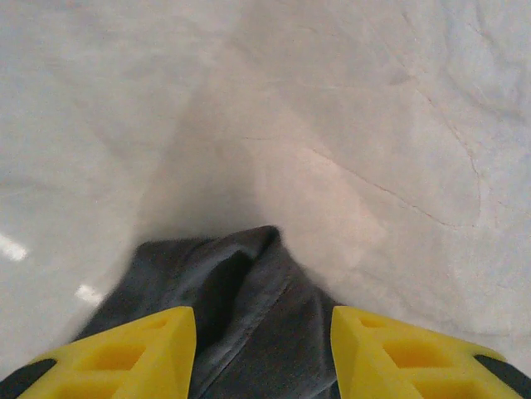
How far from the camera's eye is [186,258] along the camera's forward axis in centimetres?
13.1

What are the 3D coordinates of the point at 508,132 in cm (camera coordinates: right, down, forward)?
(13.3, -3.6, 17.3)

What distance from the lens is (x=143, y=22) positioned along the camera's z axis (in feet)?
0.38

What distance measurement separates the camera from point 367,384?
0.07m

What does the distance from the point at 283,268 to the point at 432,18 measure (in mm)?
127

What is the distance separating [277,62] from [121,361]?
0.12 metres

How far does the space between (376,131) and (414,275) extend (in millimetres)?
91

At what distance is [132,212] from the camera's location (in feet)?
0.45

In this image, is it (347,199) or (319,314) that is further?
(347,199)

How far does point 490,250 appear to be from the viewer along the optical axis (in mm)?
198

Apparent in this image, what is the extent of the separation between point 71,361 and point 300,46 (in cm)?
12.8

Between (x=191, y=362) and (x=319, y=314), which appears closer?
(x=191, y=362)

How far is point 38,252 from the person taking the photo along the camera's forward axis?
0.432 ft

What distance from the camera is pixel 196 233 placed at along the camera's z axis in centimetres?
14.6

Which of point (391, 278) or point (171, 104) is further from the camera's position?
point (391, 278)

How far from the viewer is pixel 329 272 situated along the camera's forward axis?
0.17 meters

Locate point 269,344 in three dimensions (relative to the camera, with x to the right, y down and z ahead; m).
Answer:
(0.003, 0.055, 0.125)
